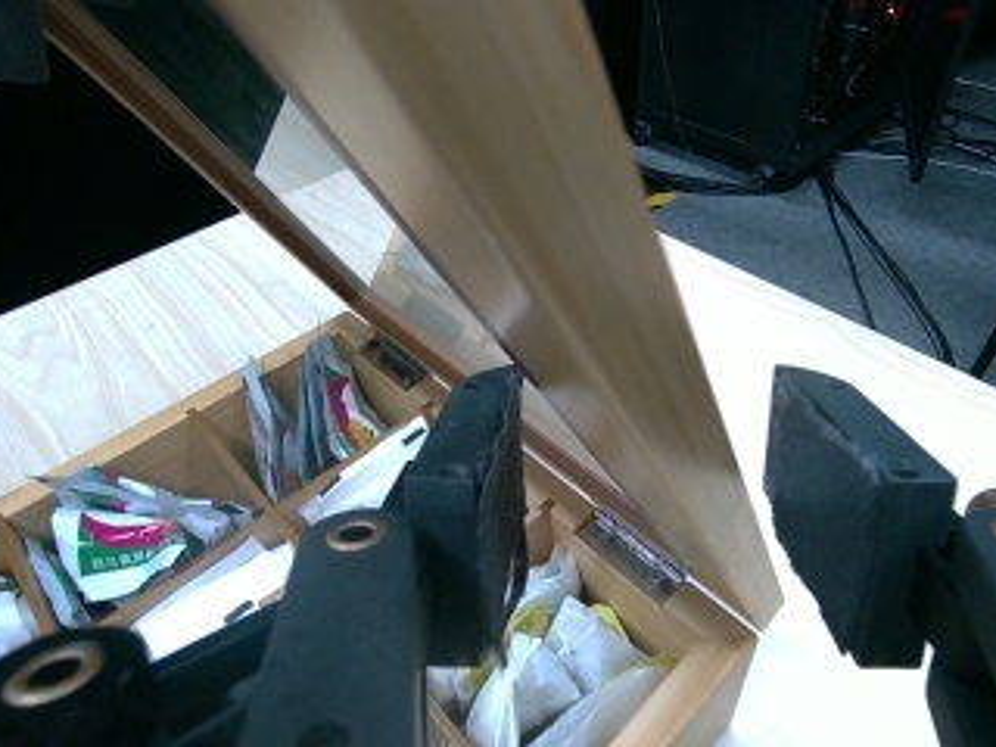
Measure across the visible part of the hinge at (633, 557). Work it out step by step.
True size ≈ 3.6 cm
Edge pixels: (590, 522), (673, 589)
Size in the image = sqrt((673 - 590)^2 + (589 - 522)^2) = 107 px
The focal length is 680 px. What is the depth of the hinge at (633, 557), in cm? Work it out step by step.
Distance from the camera = focal length * true size / size in the image = 680 * 3.6 / 107 = 22.9 cm
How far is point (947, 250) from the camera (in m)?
1.54
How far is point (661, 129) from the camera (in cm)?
178.7
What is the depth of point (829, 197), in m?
1.71
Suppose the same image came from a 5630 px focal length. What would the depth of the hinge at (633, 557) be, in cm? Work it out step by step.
Distance from the camera = focal length * true size / size in the image = 5630 * 3.6 / 107 = 189.4 cm
